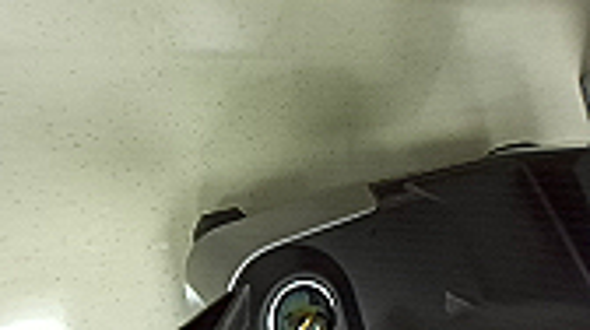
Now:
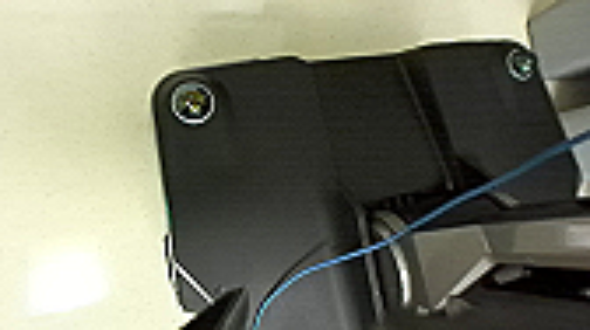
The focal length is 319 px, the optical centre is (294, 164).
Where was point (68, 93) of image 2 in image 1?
[45, 202]
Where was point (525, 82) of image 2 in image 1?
out of view
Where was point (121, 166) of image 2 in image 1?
[125, 305]
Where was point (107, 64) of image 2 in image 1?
[102, 157]
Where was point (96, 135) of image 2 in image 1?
[88, 261]
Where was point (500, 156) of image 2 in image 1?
out of view
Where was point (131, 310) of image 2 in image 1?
out of view
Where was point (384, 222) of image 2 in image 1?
out of view
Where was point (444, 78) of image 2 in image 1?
out of view
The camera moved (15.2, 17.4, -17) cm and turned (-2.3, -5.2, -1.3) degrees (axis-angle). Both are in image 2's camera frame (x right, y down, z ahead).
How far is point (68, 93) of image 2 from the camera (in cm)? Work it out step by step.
In image 1: (45, 202)
Lens distortion: small
Corrected for the turn = (45, 202) rotated by (2.3, 5.2, 1.3) degrees = (89, 182)
Shift in y = 182 - 93 = 89 px
Pixels from centre = 182 - 164 = 18 px
Depth = (focal length × move down - pixels from centre × move ahead) / shift = (319 × 17.4 - 18 × (-17)) / 89 = (5550.6 - (-306)) / 89 = 5856.6 / 89 = 65.8 cm
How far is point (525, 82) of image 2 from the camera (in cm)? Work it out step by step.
In image 1: out of view, so can't triangulate
Estimated depth ≈ 54.1 cm
